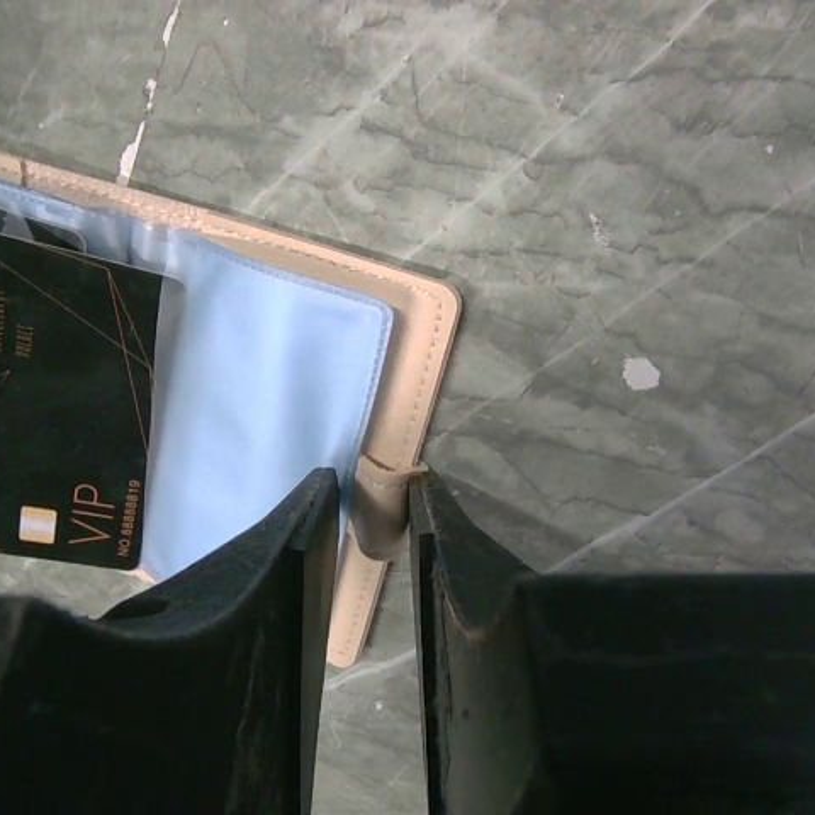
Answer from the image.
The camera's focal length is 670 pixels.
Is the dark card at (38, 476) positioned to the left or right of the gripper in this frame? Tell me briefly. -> Hmm, left.
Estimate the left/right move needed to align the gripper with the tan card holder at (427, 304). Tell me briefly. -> Maybe 9 millimetres right.
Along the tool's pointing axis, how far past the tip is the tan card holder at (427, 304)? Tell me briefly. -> 21 millimetres ahead.
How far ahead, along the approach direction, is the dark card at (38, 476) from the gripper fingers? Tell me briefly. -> Roughly 8 millimetres ahead of the tips.
